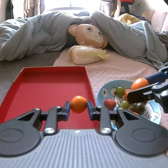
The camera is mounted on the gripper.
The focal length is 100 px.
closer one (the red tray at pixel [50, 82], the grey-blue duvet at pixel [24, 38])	red tray
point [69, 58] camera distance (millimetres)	416
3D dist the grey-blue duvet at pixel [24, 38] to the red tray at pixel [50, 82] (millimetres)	296
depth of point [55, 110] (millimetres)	95
